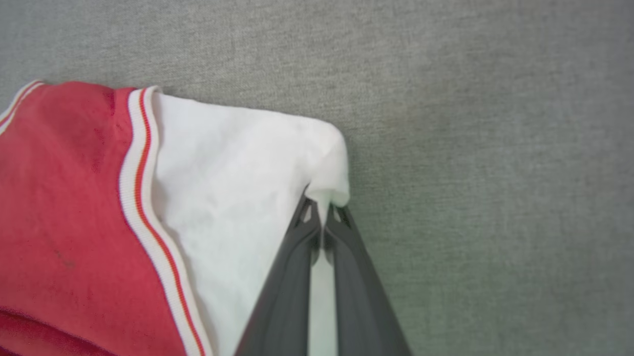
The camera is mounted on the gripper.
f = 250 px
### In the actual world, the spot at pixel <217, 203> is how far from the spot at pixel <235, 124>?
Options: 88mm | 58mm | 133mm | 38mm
38mm

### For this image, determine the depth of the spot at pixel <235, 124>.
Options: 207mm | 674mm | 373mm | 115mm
115mm

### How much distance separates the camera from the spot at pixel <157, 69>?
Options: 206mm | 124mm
124mm

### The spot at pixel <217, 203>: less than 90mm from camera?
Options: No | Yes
No

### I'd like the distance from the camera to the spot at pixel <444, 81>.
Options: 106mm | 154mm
106mm

